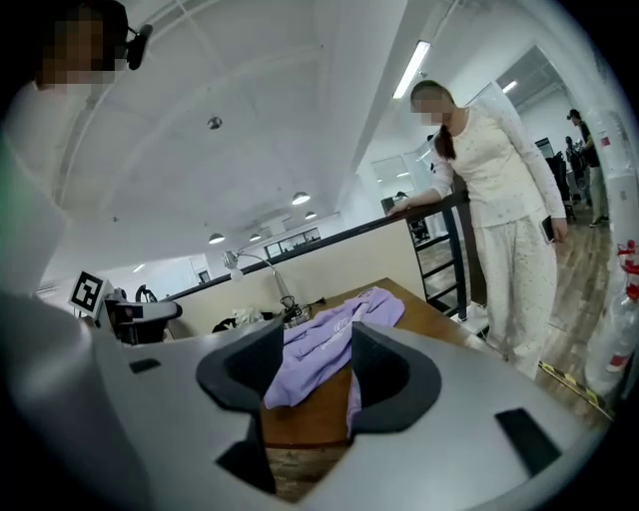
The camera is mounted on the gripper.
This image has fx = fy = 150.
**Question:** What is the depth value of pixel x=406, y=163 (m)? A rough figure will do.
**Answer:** 3.1

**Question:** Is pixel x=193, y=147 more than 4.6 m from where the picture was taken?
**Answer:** No

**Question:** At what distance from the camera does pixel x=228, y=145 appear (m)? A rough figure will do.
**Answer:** 2.3

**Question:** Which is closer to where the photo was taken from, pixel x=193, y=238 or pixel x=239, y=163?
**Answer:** pixel x=239, y=163

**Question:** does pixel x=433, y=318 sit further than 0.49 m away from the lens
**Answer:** No

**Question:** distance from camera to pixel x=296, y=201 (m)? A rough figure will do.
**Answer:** 4.2

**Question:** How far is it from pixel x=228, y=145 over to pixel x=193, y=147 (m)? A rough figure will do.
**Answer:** 0.7

